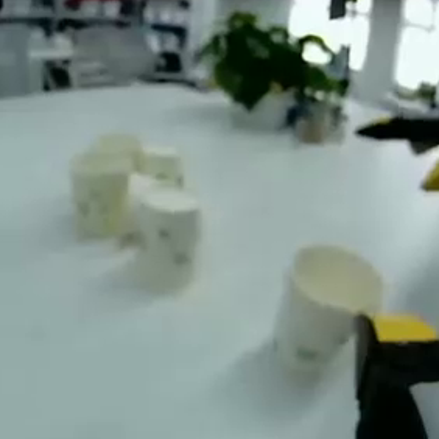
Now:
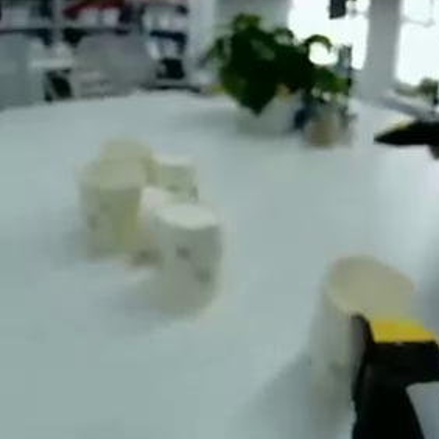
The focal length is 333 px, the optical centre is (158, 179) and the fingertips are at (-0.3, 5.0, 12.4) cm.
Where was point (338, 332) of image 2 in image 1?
[306, 319]
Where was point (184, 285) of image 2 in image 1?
[164, 268]
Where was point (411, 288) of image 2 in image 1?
[381, 279]
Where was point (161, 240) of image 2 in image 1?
[144, 223]
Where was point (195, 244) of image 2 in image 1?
[175, 227]
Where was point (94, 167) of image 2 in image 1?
[86, 157]
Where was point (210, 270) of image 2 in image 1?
[188, 253]
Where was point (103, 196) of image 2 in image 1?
[93, 184]
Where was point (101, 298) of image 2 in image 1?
[90, 281]
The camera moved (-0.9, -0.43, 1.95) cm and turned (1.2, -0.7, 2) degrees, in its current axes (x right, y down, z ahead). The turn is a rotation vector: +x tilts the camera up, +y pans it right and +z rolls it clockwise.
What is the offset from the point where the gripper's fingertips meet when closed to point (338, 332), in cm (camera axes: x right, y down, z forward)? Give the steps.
Match in image 1: (306, 319)
Lens distortion: too large to triangulate
Depth by eye ≈ 15.8 cm
Right of the camera ≈ 10.4 cm
Down from the camera ≈ 8.9 cm
Offset = (right, down, depth) − fingertips = (10.4, 8.9, 15.8) − (-0.3, 5.0, 12.4) = (10.7, 3.9, 3.4) cm
Between the fingers? no
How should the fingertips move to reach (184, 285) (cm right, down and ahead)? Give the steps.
Match in image 1: (164, 268)
Lens distortion: small
With the camera's turn undone = (164, 268) rotated by (-1.2, 0.7, -2) degrees = (171, 275)
Disparity in x = 171 − 184 = -13 px
Pixels from centre = 171 − 158 = 13 px
Depth = (focal length × move right − pixels from centre × move ahead) ÷ disparity = (333 × (-0.9) − 13 × 1.95) ÷ (-13) = (-299.7 − 25.35) ÷ (-13) = -325.05 ÷ (-13) = 25.0 cm
Right of the camera ≈ 2.0 cm
Down from the camera ≈ 8.3 cm
Offset = (right, down, depth) − fingertips = (2.0, 8.3, 25.0) − (-0.3, 5.0, 12.4) = (2.3, 3.3, 12.6) cm
Between the fingers? no
